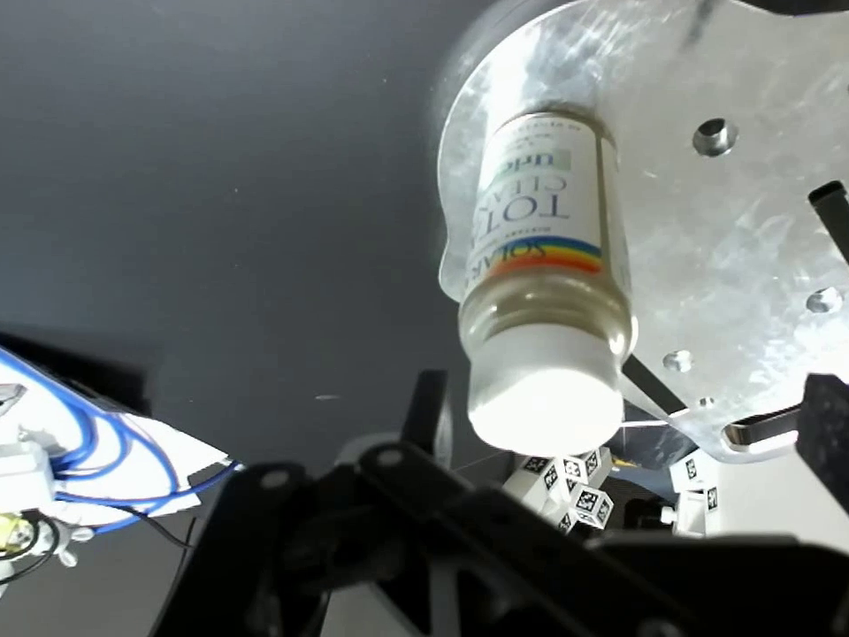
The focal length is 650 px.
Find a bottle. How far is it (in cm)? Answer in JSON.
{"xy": [549, 328], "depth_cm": 16.1}
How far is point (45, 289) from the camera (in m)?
0.34
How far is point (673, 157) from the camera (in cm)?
23.1
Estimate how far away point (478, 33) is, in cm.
22.2
